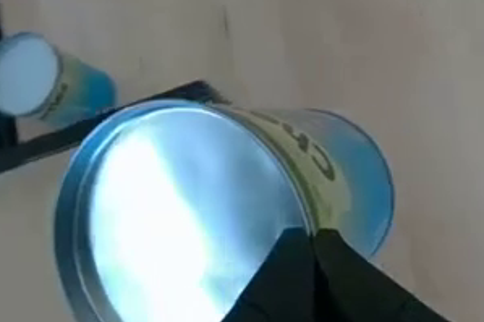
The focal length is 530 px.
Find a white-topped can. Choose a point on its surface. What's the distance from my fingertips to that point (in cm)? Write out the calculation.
Where the fingertips would meet: at (298, 252), depth ≈ 10.9 cm
White-topped can: at (44, 84), depth ≈ 41.0 cm
Forward = object depth - fingertip depth = 41.0 - 10.9 = 30.1 cm
Right of the fingertips ≈ -17.0 cm
Down from the fingertips ≈ -8.0 cm
Straight-line distance = √(forward² + right² + down²) = √(30.1² + (-17.0)² + (-8.0)²) = 35.5 cm
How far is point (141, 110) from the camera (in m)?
0.123
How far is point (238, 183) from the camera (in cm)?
12.1
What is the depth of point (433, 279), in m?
0.420
